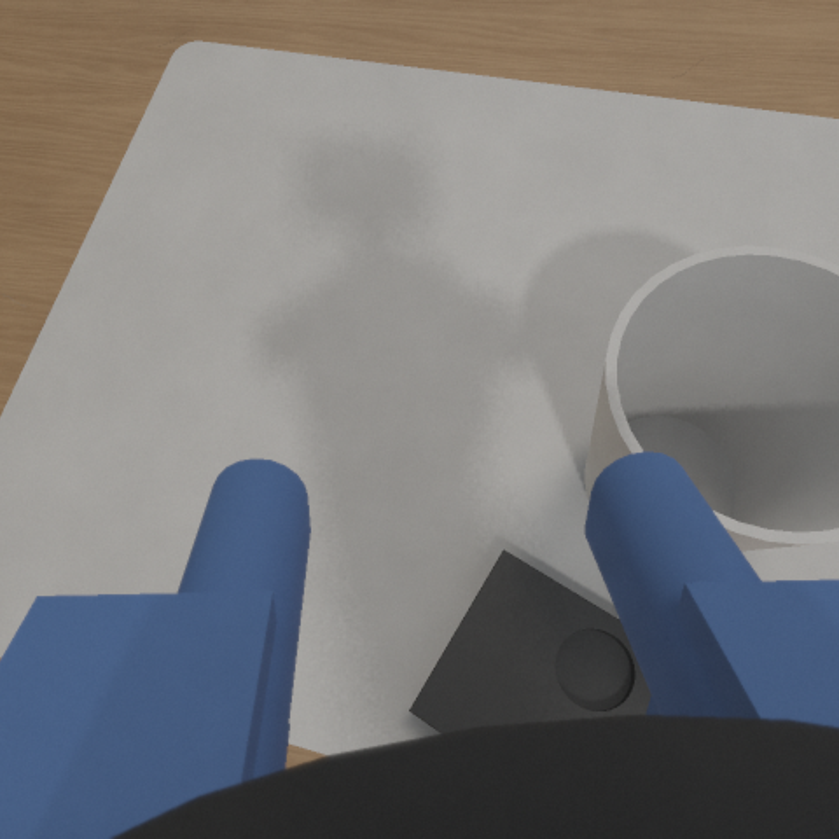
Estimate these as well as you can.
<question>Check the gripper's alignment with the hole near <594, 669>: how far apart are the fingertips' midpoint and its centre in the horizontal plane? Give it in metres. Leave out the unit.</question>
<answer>0.055</answer>
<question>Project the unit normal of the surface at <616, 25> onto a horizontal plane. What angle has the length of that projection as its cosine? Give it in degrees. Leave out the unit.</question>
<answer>90</answer>
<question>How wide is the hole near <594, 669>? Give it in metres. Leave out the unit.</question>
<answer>0.028</answer>
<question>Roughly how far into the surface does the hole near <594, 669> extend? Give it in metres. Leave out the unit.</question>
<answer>0.005</answer>
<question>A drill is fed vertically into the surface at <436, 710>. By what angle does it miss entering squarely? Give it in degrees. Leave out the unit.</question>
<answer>0</answer>
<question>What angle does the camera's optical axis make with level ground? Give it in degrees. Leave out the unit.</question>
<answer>69</answer>
